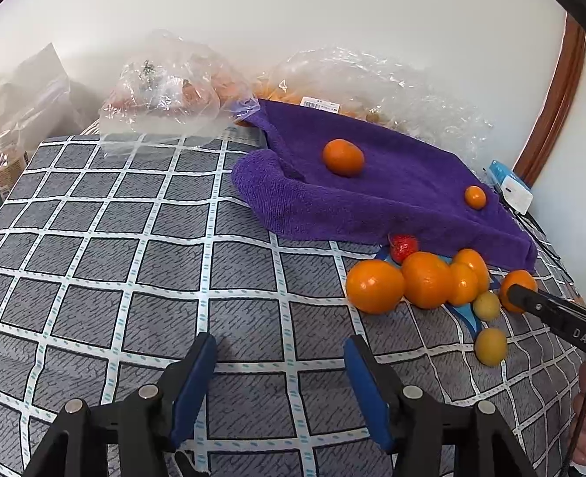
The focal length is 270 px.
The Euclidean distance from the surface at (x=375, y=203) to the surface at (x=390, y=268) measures 48 millimeters.
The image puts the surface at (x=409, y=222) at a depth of 184 millimeters.
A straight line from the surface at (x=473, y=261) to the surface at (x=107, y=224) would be 273 millimeters long.
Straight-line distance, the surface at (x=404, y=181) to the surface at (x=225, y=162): 204 millimeters.
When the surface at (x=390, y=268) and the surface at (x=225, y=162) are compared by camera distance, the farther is the surface at (x=225, y=162).
